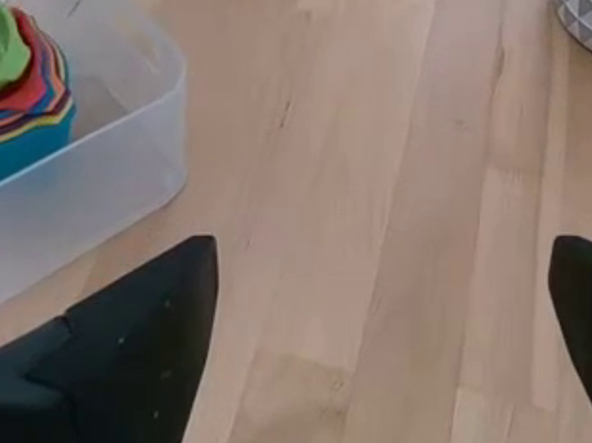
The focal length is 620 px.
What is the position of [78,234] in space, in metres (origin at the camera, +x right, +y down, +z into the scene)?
(-0.106, 0.006, 0.308)

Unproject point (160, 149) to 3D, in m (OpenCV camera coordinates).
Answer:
(-0.064, -0.035, 0.295)

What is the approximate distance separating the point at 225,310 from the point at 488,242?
0.465ft

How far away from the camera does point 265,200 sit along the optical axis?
0.340 metres

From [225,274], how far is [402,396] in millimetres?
104

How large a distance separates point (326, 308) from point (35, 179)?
0.475ft

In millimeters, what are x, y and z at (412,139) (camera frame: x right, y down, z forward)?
(70, -49, 362)

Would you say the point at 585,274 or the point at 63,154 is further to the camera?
the point at 63,154

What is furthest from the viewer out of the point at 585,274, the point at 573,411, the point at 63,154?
the point at 573,411

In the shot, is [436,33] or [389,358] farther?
[436,33]

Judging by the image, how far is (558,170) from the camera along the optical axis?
0.351m

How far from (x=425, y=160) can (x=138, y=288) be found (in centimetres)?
29.0

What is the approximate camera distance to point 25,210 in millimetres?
266

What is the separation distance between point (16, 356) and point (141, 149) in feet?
0.746

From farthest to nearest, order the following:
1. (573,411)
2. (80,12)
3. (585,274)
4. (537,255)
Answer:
(80,12), (537,255), (573,411), (585,274)

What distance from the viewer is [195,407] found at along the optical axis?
0.919ft

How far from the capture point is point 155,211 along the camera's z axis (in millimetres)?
337

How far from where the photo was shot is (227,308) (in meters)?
0.307

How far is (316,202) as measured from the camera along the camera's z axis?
0.340 metres

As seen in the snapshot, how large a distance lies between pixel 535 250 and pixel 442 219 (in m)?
0.051

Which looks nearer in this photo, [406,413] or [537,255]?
[406,413]

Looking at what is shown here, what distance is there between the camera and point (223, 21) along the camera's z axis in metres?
0.415

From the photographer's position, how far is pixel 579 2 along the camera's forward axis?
1.274 feet
